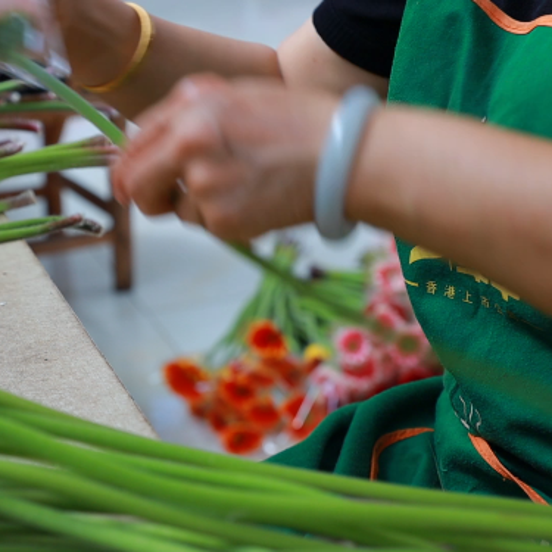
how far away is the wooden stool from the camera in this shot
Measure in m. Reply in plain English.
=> Relative to the camera, the wooden stool sits at a depth of 1.89 metres.
